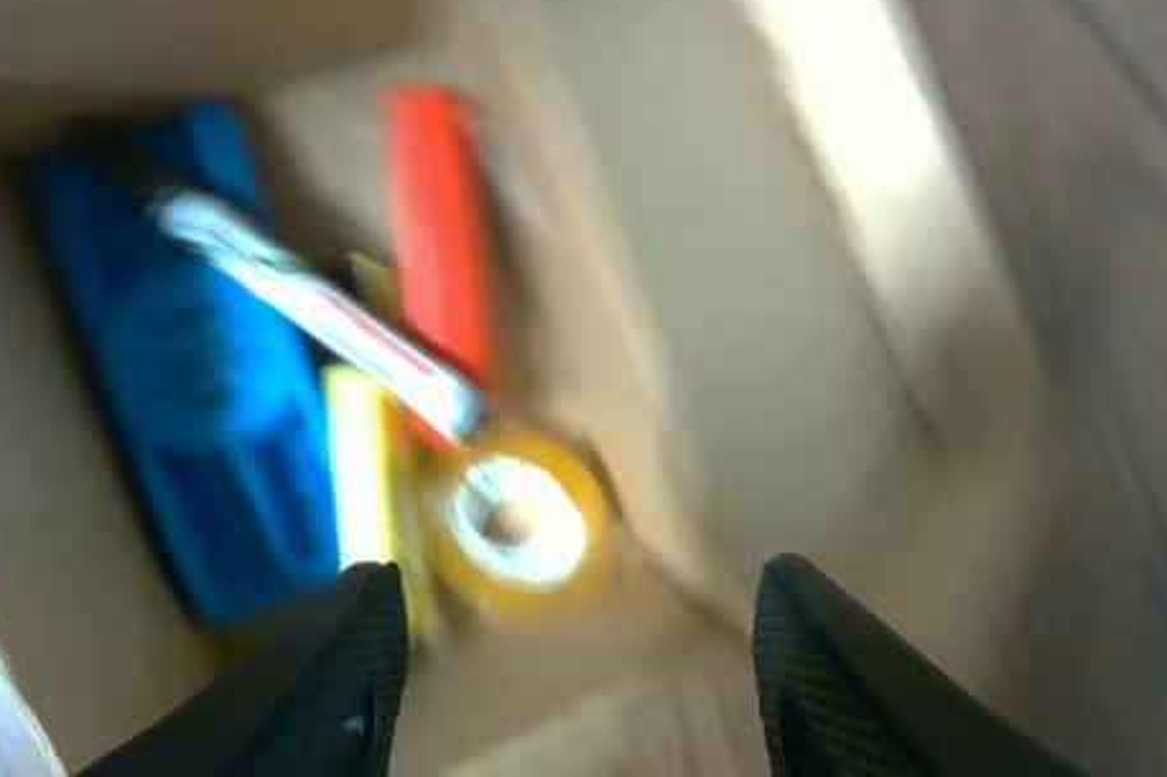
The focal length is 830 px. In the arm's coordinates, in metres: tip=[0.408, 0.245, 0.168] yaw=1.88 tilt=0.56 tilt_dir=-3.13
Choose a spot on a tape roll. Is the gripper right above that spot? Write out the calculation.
Tape roll: pixel (521, 505)
Going straight down, the gripper lands at: (479, 482)
Offset right in the picture ≈ 0.013 m
Offset up in the picture ≈ -0.008 m
Picture right, in the arm's axes = (cos(yaw), sin(yaw)) = (cos(1.88), sin(1.88)) = (-0.304, 0.953)
Picture up, in the arm's axes = (-sin(yaw), cos(yaw)) = (-0.953, -0.304)
Move = offset right * picture right + offset up * picture up = 0.013 * (-0.304, 0.953) + (-0.008) * (-0.953, -0.304) = (0.004, 0.015) m
Target = tip + move = (0.408, 0.245) + (0.004, 0.015) = (0.412, 0.260) m
Length of the move = sqrt(0.004^2 + 0.015^2) = 0.016 m
Lined up (within 0.02 m)? 0.016 < 0.02, so yes
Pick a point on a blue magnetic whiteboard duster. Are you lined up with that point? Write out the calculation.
Blue magnetic whiteboard duster: pixel (210, 380)
Going straight down, the gripper lands at: (479, 482)
Offset right in the picture ≈ -0.077 m
Offset up in the picture ≈ 0.030 m
Picture right, in the arm's axes = (cos(yaw), sin(yaw)) = (cos(1.88), sin(1.88)) = (-0.304, 0.953)
Picture up, in the arm's axes = (-sin(yaw), cos(yaw)) = (-0.953, -0.304)
Move = offset right * picture right + offset up * picture up = -0.077 * (-0.304, 0.953) + 0.030 * (-0.953, -0.304) = (-0.005, -0.083) m
Target = tip + move = (0.408, 0.245) + (-0.005, -0.083) = (0.403, 0.162) m
Length of the move = sqrt((-0.005)^2 + (-0.083)^2) = 0.083 m
Lined up (within 0.02 m)? 0.083 >= 0.02, so no
